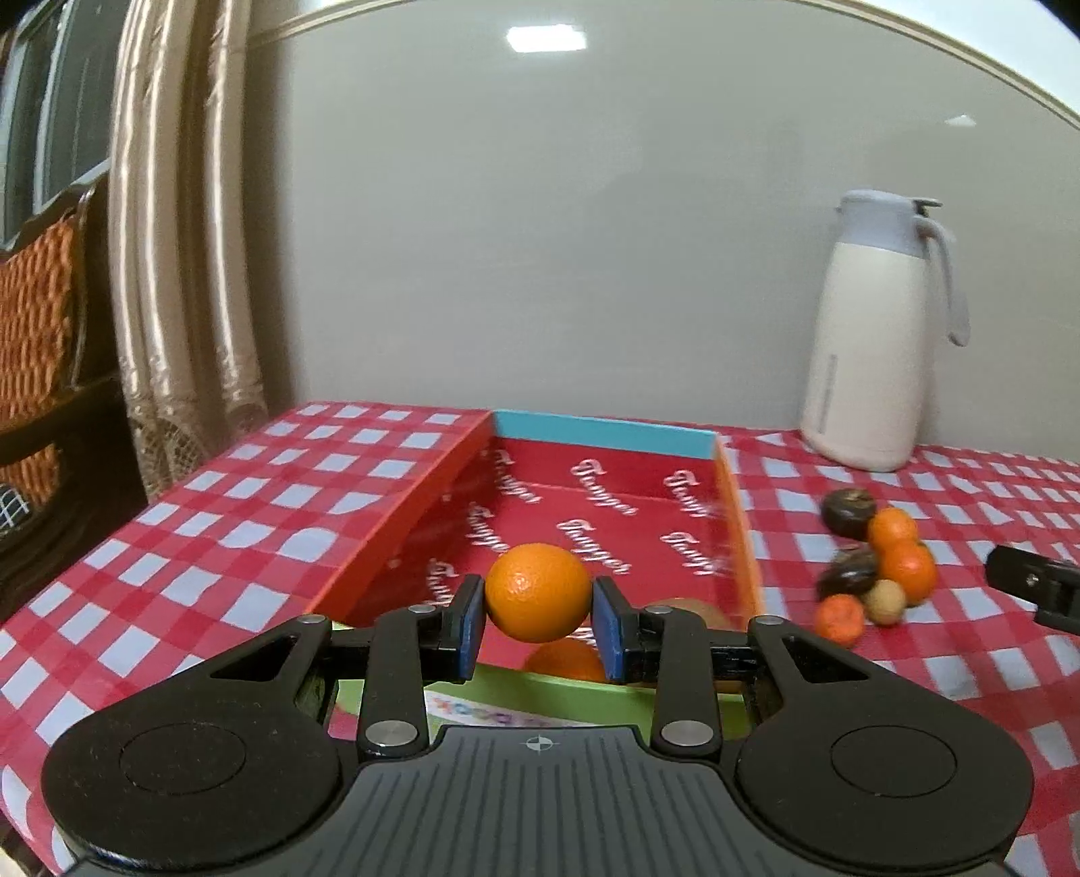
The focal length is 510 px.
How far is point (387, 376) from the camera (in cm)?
61.0
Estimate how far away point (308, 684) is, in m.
0.07
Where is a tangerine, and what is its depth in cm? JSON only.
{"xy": [890, 528], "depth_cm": 27.3}
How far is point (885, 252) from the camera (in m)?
0.34
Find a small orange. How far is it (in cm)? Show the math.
Position in the image: (538, 589)
Opposite edges: (538, 543), (538, 642)
Size in the image = 642 - 543 = 99 px
True size ≈ 2.8 cm
Depth = focal length · true size / size in the image = 510 · 2.8 / 99 = 14.4 cm
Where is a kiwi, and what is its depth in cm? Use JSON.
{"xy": [849, 510], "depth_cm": 31.0}
